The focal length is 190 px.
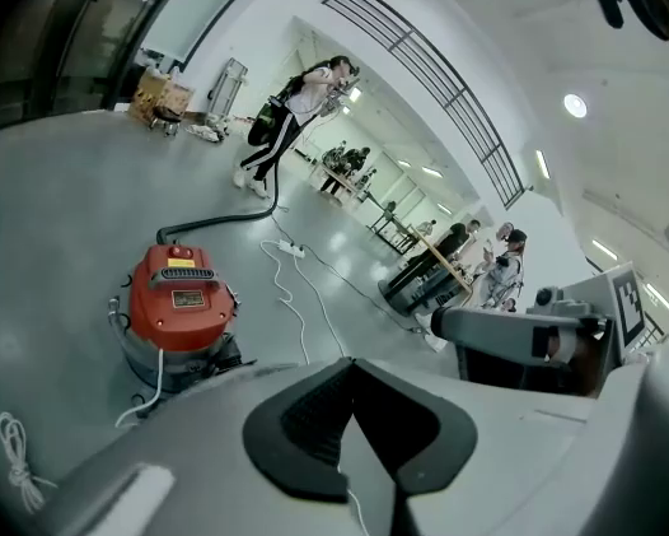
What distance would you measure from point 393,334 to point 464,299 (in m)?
0.927

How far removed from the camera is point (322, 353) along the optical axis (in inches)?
39.95

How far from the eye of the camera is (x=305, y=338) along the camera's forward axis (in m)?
1.022

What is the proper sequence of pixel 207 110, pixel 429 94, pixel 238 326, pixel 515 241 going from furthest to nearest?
pixel 429 94
pixel 207 110
pixel 515 241
pixel 238 326

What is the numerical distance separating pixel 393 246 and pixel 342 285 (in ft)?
11.057

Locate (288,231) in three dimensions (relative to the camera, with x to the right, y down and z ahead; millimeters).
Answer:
(-435, -344, 1768)

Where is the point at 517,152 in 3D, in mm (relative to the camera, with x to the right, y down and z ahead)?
(4723, -3078, 3305)

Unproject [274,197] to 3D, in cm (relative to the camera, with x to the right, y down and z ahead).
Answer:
(-69.9, -79.9, 210.5)

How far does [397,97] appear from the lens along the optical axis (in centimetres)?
290.5

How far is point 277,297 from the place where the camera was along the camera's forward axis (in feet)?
3.655

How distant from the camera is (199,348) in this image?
1.088 feet

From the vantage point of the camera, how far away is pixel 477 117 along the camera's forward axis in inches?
114.09

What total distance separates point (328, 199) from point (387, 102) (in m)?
2.661

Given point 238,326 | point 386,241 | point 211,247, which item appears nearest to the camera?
point 238,326

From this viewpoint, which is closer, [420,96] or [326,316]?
[326,316]

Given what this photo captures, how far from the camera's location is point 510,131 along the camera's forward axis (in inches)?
118.21

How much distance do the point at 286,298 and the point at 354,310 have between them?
0.606m

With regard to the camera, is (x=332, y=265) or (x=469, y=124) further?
(x=469, y=124)

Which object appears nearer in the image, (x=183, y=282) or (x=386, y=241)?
(x=183, y=282)

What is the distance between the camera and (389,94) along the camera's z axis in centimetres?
300.2

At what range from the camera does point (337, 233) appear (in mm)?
2647

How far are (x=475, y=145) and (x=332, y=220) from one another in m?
3.851

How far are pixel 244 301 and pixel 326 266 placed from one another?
2.995 ft
